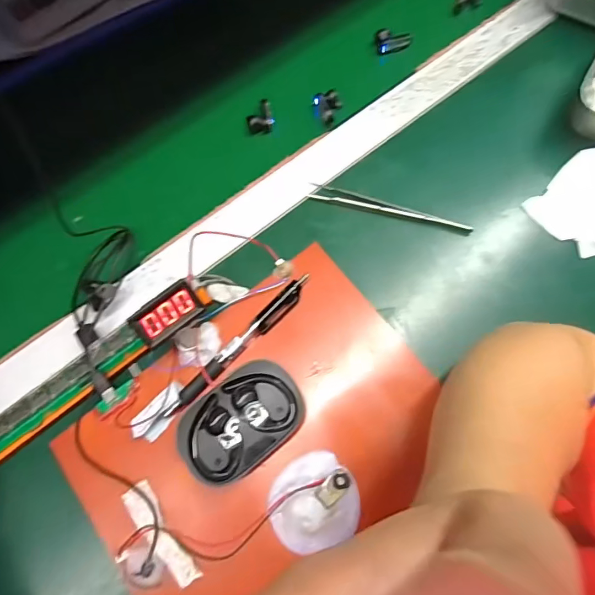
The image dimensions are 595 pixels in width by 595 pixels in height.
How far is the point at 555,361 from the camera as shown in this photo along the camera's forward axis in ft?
0.837

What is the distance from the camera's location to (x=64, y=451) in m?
0.341

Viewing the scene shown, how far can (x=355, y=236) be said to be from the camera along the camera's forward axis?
407 mm

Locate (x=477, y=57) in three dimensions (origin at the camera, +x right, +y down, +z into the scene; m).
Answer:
(0.183, -0.244, 0.425)

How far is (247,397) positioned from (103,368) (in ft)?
0.387

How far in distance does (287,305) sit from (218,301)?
0.060 metres

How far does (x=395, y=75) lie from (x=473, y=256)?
20.5 cm

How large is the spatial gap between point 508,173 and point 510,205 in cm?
3.4

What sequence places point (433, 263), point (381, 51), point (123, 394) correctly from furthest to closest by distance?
point (381, 51) → point (433, 263) → point (123, 394)

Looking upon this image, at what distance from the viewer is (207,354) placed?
1.148ft

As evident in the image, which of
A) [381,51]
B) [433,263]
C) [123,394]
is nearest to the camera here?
[123,394]

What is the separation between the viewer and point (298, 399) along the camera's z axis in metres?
0.319

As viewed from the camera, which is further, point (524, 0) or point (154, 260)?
point (524, 0)

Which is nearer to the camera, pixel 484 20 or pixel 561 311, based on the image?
pixel 561 311

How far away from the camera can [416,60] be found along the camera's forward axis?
1.422 ft

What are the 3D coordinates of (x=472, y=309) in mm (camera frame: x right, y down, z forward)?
(154, 10, 383)

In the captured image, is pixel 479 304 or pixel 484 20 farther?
pixel 484 20

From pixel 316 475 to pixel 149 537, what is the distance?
0.396 ft

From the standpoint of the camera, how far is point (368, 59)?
43.6cm

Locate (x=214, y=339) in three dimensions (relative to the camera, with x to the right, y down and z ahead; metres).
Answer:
(-0.065, 0.032, 0.357)

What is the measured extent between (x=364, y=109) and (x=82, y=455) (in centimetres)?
38.5

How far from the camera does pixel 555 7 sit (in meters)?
0.428

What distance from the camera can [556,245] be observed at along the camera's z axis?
0.367 metres
